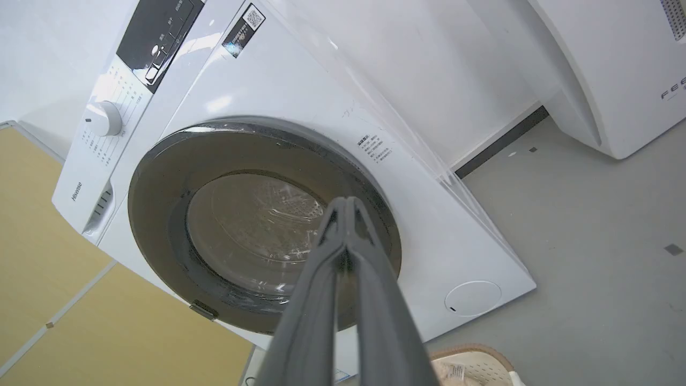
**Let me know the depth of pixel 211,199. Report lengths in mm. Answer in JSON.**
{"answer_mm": 497}

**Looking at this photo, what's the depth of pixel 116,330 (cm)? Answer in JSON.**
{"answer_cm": 89.3}

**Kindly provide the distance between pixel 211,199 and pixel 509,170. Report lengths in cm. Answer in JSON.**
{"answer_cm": 84.5}

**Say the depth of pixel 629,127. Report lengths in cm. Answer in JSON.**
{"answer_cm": 51.7}

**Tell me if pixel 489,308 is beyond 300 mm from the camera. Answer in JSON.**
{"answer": true}

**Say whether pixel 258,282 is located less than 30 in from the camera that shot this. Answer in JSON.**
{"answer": true}

